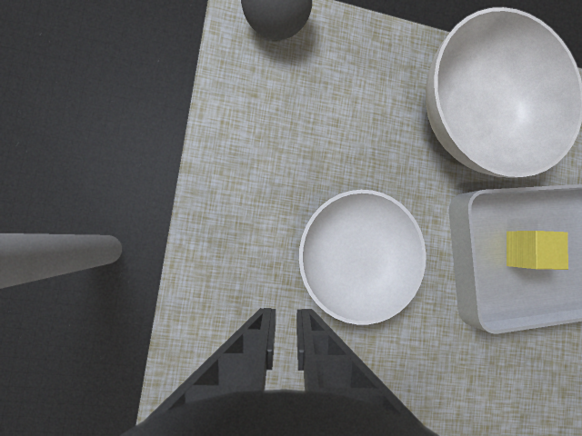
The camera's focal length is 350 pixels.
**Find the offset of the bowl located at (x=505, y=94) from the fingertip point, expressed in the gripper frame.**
right 0.211m, up 0.119m, forward 0.222m

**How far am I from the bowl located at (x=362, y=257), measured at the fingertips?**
~0.171m

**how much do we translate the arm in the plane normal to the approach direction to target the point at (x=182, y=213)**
left 0.085m, up 0.016m

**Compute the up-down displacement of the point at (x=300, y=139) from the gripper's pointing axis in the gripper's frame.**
up 0.075m

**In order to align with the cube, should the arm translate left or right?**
right

